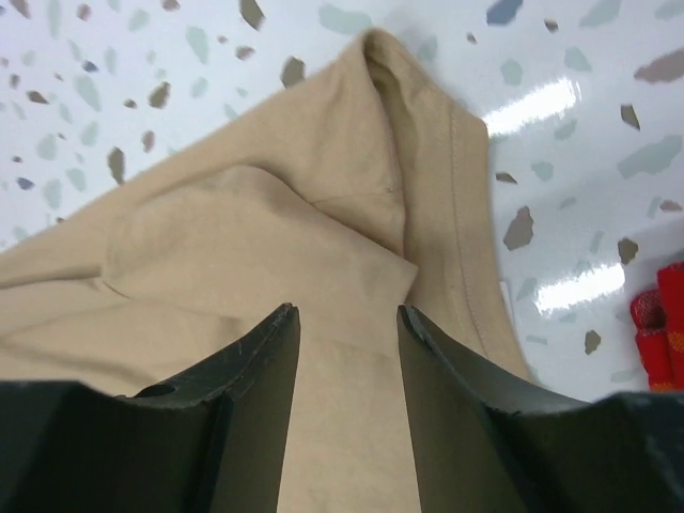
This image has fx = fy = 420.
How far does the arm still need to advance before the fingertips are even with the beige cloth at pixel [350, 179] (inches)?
3.9 inches
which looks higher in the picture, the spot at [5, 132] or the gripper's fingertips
the spot at [5, 132]
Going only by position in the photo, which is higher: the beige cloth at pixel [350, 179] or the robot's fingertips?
the beige cloth at pixel [350, 179]
